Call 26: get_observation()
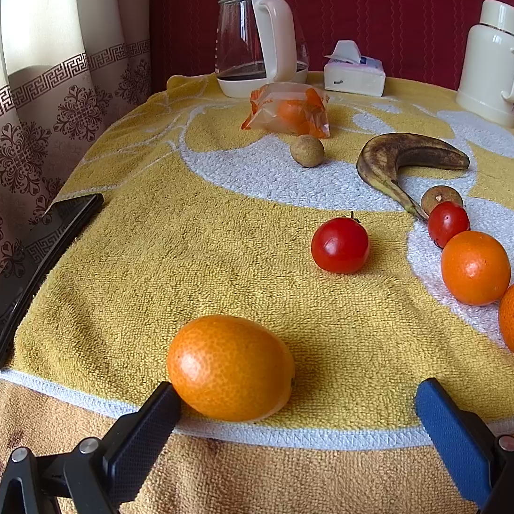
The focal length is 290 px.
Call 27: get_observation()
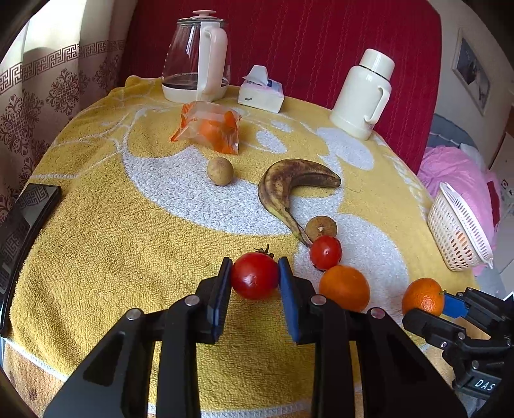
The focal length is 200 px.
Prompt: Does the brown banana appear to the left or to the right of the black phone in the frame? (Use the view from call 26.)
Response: right

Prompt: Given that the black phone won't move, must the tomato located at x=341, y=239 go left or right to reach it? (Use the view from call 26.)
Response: left

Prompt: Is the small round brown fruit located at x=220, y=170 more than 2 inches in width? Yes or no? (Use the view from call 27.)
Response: no

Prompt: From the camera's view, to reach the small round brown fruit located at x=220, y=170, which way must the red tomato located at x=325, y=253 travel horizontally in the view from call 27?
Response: left

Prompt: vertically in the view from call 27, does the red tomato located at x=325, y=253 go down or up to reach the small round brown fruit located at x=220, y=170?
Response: up

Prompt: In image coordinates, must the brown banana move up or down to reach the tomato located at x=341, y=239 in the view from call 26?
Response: down

